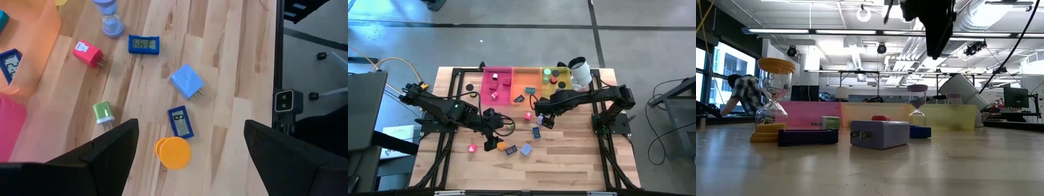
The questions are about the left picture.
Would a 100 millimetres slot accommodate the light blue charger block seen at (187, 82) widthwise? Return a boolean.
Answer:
True
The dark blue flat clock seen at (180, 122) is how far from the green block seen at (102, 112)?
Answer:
Roughly 14.3 centimetres.
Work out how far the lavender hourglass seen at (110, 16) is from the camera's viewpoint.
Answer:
Looks like 31.2 centimetres.
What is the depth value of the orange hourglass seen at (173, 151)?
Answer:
It's 24.2 centimetres away.
